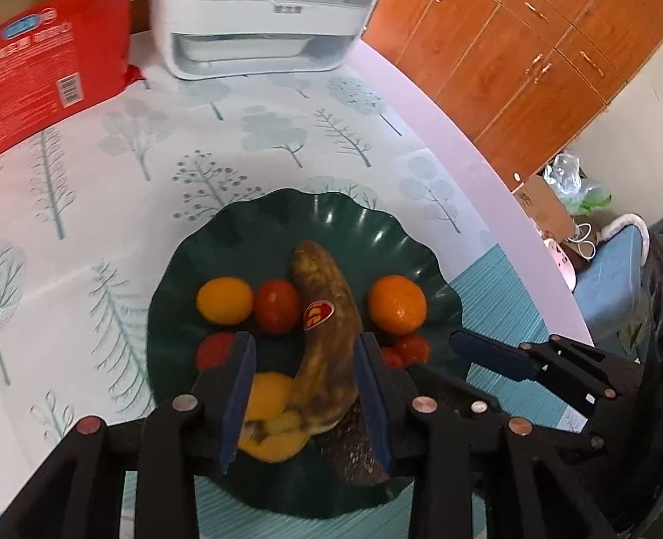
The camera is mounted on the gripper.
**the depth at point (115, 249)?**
Roughly 20.9 centimetres from the viewpoint.

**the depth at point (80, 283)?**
Roughly 18.9 centimetres from the viewpoint.

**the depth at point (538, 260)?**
Roughly 38.6 centimetres from the viewpoint.

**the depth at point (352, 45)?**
Roughly 36.4 centimetres from the viewpoint.

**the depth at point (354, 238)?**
Roughly 26.9 centimetres from the viewpoint.

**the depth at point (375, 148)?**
Roughly 35.0 centimetres from the viewpoint.

